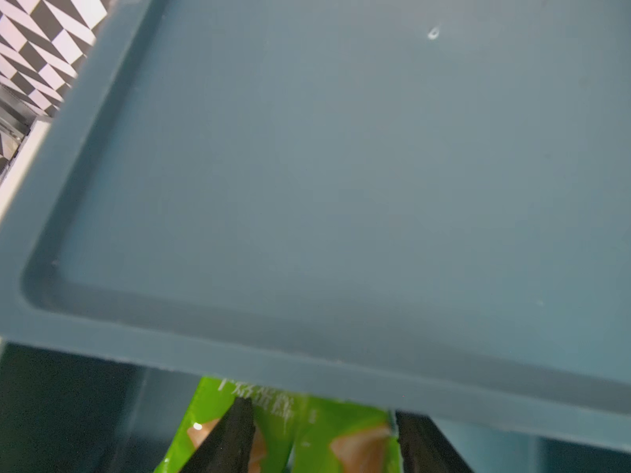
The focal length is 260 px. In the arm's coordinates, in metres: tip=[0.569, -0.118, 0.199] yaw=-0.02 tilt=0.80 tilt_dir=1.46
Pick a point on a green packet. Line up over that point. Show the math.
Green packet: pixel (344, 446)
Going straight down, the gripper lands at: (304, 398)
Offset right in the image ≈ 0.011 m
Offset up in the image ≈ -0.012 m
Image right, in the arm's axes = (cos(yaw), sin(yaw)) = (cos(-0.02), sin(-0.02)) = (1.000, -0.020)
Image up, in the arm's axes = (-sin(yaw), cos(yaw)) = (0.020, 1.000)
Move = offset right * image right + offset up * image up = 0.011 * (1.000, -0.020) + (-0.012) * (0.020, 1.000) = (0.011, -0.012) m
New position = tip + move = (0.569, -0.118) + (0.011, -0.012) = (0.580, -0.130) m
Distance to move = sqrt(0.011^2 + (-0.012)^2) = 0.016 m
Lined up before the move (within 0.02 m)? 0.016 < 0.02, so yes
